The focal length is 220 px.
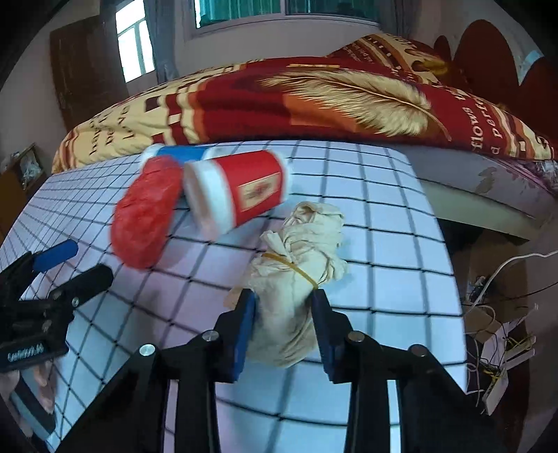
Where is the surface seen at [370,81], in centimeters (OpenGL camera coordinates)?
(16.0, 28.5, -28.0)

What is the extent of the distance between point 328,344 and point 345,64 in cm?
76.7

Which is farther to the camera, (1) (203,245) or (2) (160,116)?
(2) (160,116)

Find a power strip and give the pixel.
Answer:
(495, 376)

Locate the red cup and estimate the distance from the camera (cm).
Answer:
(241, 195), 15.2 cm

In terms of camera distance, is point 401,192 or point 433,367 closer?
point 433,367

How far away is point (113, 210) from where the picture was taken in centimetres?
24.0

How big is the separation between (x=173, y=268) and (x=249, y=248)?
71 mm

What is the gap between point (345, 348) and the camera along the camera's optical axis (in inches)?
2.66

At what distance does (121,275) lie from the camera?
0.544ft

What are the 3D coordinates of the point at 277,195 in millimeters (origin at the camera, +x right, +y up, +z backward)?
(-3, 39, -182)

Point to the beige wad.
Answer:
[296,279]

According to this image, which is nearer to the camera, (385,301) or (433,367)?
(433,367)

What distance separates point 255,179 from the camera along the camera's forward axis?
0.520 ft

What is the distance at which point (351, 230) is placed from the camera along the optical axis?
0.18 meters

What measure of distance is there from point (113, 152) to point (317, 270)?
579 millimetres

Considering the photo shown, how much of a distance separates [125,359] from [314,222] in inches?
6.80

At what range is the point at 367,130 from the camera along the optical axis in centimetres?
28.7

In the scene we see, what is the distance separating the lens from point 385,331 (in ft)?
0.39

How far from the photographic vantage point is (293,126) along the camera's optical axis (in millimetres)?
309
